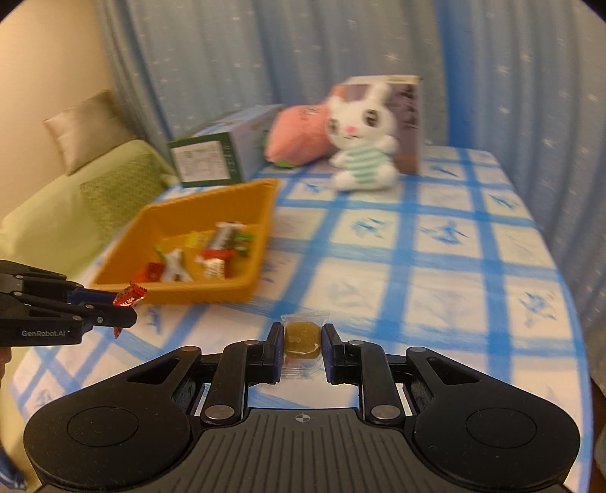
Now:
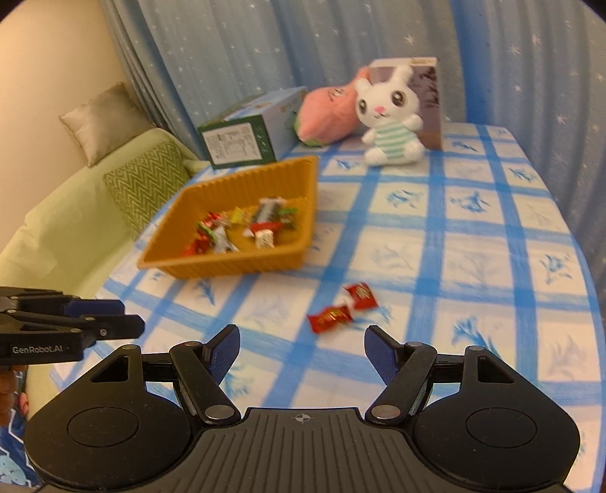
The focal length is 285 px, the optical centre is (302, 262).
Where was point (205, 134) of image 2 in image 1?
[175, 149]
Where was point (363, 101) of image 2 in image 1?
[333, 121]
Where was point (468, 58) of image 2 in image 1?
[453, 78]
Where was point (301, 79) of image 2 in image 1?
[280, 95]
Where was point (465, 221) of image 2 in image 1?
[436, 254]
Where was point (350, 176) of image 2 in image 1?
[316, 202]
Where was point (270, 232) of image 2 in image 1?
[219, 261]
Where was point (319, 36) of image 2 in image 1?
[300, 52]
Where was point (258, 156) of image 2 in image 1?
[226, 176]
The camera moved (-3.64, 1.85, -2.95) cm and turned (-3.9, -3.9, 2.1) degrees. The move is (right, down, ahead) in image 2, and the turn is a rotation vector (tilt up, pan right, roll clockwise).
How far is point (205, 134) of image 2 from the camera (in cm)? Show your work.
Same point in image 1: (175, 149)
Lens distortion: too large to triangulate
Depth ~ 62.4 cm
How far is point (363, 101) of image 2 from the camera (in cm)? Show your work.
Same point in image 1: (333, 121)
Lens distortion: too large to triangulate
Depth ~ 45.1 cm
